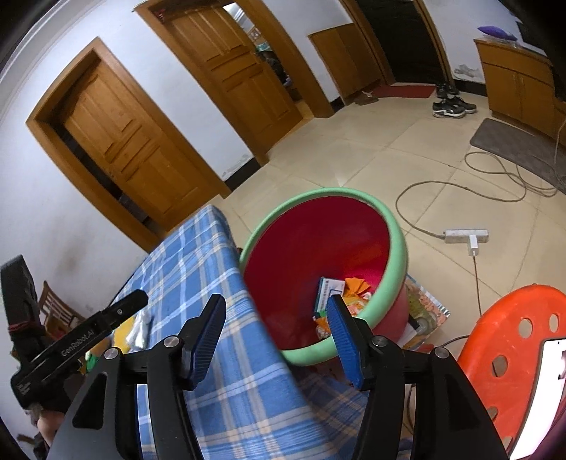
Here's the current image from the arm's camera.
Behind the collected trash near (x=355, y=288), at a greater camera distance, sits the spot at (x=104, y=224), by 104.6 centimetres.
Relative to the camera, the spot at (x=225, y=392) sits at a depth of 17.6 centimetres.
In the real scene, the collected trash near (x=355, y=288) and the spot at (x=104, y=224) are separated by 201.4 centimetres, point to point.
